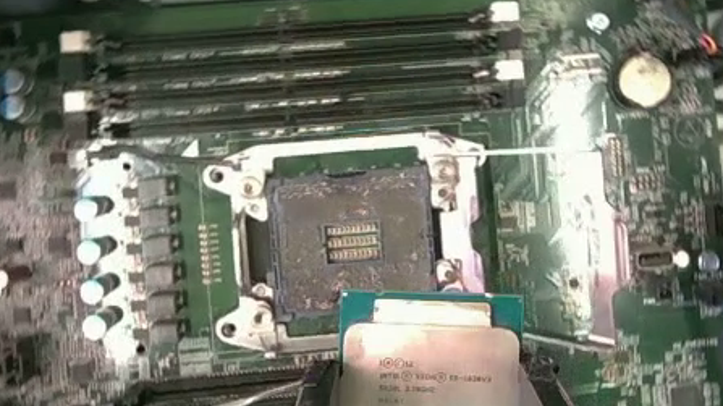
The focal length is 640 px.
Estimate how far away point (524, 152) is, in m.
0.242
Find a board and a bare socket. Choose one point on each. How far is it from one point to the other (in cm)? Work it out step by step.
Board: pixel (660, 207), depth ~ 24.5 cm
Bare socket: pixel (351, 246), depth ~ 23.6 cm
Gap across the image ~ 11.8 cm
Depth gap = 24.5 - 23.6 = 0.9 cm
Total distance = sqrt(gap across the image**2 + depth gap**2) = sqrt(11.8**2 + 0.9**2) = 11.8 cm
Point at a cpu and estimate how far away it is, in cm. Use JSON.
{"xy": [422, 400], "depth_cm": 15.2}
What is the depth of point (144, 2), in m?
0.233
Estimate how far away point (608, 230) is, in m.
0.243
